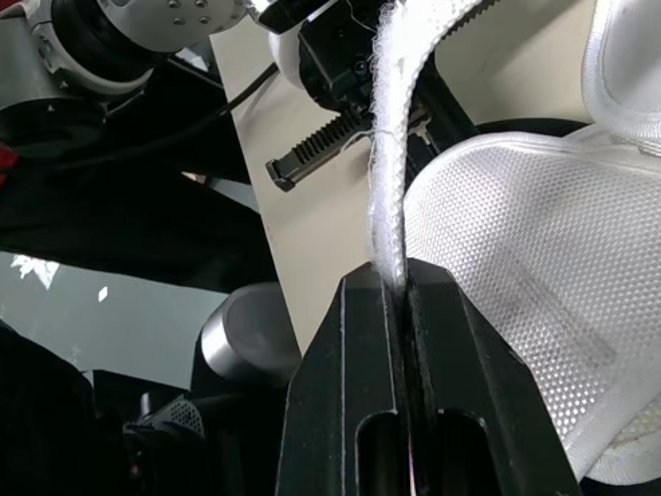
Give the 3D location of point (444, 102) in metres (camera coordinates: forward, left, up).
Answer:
(0.182, -0.040, 0.051)

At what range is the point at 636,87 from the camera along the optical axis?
164mm

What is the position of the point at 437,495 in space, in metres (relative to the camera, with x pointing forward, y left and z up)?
(0.063, -0.013, -0.030)

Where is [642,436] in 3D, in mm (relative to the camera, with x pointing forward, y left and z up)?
(127, -78, -47)

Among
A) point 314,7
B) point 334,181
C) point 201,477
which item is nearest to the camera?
point 314,7

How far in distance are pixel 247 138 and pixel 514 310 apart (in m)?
0.234

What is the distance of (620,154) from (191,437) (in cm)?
35.2

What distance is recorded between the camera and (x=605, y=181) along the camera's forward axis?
14.4cm

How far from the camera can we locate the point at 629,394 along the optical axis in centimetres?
11.4

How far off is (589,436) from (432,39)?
91mm

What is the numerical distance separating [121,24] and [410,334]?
0.235 meters

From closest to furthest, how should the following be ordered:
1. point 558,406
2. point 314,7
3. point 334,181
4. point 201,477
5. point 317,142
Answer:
point 558,406, point 314,7, point 317,142, point 334,181, point 201,477

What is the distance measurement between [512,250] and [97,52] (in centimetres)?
23.8

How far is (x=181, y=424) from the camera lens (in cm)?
40.9

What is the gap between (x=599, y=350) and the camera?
4.71 inches

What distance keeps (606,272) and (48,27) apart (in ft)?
0.926

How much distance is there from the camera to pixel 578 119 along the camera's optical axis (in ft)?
0.632

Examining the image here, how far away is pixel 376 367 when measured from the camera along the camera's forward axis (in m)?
0.067

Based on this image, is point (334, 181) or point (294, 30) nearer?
point (294, 30)

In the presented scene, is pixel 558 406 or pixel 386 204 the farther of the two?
pixel 558 406

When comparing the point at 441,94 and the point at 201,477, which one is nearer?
the point at 441,94

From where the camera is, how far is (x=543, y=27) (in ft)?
0.721

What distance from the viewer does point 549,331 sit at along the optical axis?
0.419ft
